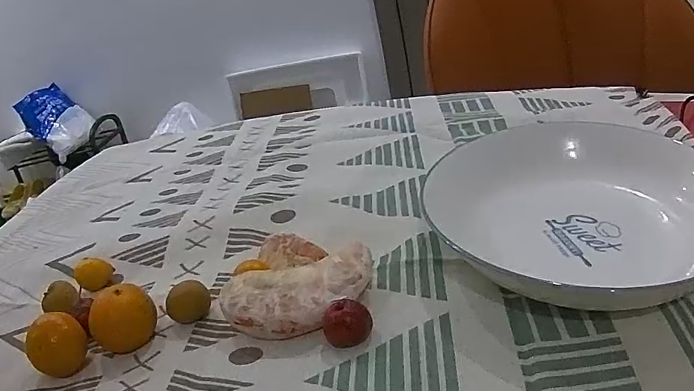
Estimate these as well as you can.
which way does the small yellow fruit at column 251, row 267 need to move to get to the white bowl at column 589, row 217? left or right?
Right

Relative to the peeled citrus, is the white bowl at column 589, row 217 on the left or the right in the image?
Right

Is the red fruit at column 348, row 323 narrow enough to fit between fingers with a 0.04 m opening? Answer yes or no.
Yes

